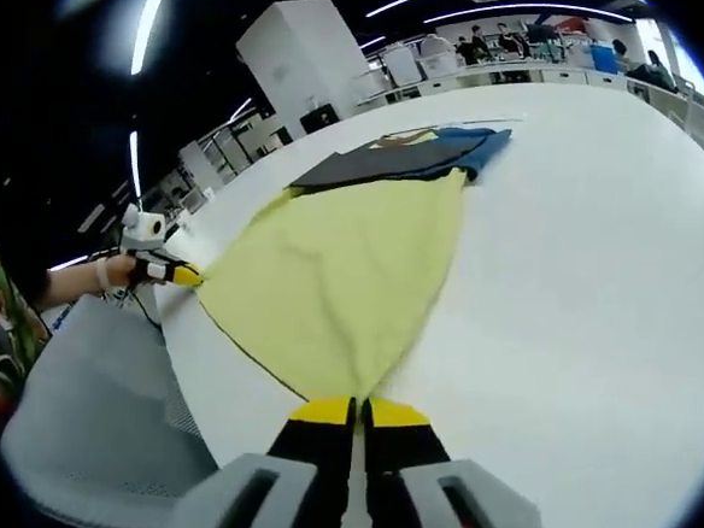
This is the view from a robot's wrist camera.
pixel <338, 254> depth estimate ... 226 millimeters.
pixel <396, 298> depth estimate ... 159 millimeters.
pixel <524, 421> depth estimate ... 73 millimeters.
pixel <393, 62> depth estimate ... 1801 millimeters.
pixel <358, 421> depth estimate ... 103 millimeters.
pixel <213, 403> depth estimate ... 157 millimeters.
